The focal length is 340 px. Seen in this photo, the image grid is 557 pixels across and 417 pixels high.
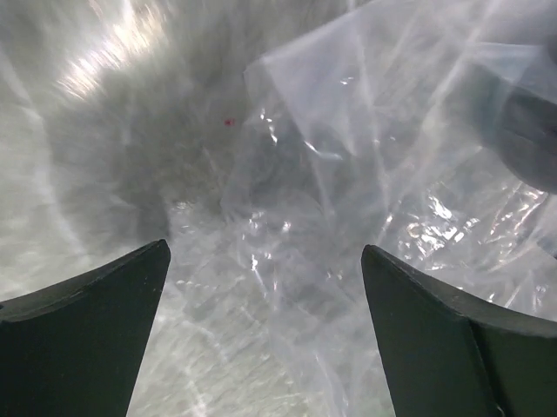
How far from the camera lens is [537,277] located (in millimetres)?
226

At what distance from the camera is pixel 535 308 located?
0.243 meters

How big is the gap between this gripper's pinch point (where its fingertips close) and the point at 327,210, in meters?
0.040

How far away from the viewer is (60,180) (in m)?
0.136

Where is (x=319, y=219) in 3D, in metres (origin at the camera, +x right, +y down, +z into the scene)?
(0.021, 0.004, 0.169)

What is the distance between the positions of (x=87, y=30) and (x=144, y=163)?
50 mm

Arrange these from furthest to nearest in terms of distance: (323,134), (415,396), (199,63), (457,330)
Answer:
(323,134) → (199,63) → (415,396) → (457,330)

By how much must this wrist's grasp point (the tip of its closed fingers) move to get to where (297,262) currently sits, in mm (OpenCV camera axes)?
(16, 10, 31)

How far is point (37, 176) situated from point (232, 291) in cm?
10.3

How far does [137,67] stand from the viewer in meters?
0.122

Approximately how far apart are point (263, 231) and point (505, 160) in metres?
0.129

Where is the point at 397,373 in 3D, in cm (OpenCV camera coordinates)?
(3.8, 5.2, 10.7)

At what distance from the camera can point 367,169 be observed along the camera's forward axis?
6.32 inches

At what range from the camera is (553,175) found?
7.24 inches

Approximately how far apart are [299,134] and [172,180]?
5.8 cm

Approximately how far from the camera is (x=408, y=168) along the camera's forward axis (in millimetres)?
164

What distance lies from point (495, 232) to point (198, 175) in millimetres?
171

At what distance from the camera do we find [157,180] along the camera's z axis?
0.472 ft

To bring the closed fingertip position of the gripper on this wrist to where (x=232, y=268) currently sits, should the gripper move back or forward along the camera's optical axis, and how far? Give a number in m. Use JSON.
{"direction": "forward", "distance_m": 0.025}

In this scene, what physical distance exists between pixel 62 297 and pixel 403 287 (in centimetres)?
9.3

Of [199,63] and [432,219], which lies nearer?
[199,63]

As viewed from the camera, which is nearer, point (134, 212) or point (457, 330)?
point (457, 330)

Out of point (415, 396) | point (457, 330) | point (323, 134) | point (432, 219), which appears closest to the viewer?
point (457, 330)

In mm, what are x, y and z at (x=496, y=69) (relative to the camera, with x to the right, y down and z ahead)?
(96, -62, 148)

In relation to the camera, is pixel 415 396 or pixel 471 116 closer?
pixel 415 396

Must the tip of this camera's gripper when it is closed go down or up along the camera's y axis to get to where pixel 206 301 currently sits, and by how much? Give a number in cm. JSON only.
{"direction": "down", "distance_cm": 3.1}

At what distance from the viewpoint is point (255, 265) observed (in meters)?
0.176
